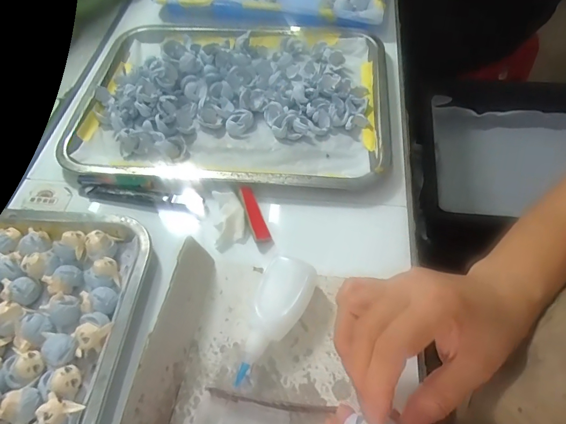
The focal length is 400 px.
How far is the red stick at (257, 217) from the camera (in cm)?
38.7
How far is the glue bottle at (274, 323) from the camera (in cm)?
31.9
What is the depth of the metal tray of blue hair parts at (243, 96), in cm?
46.3
